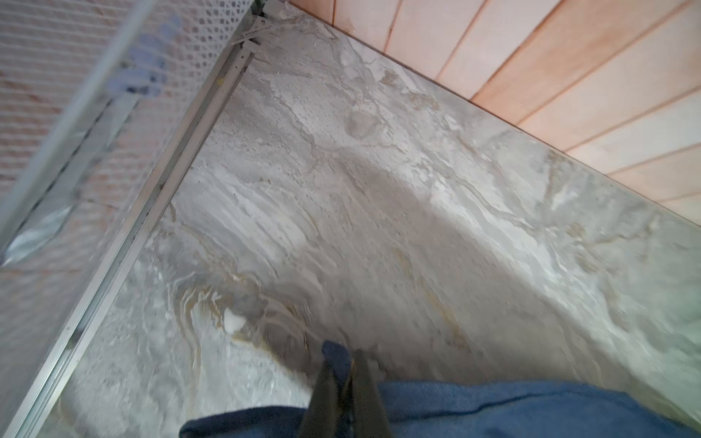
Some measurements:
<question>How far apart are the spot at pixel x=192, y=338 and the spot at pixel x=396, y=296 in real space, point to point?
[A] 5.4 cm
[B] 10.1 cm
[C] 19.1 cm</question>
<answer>[C]</answer>
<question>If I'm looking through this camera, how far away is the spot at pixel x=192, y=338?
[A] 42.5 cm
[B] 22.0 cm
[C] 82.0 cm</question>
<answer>[B]</answer>
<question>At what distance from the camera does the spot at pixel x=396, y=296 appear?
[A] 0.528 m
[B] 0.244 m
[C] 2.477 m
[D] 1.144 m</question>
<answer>[B]</answer>
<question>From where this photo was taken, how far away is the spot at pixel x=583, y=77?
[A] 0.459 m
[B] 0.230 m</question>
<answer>[B]</answer>
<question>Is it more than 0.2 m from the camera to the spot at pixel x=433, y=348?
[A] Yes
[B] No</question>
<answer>[A]</answer>
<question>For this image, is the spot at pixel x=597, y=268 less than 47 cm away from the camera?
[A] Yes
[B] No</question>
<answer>[A]</answer>
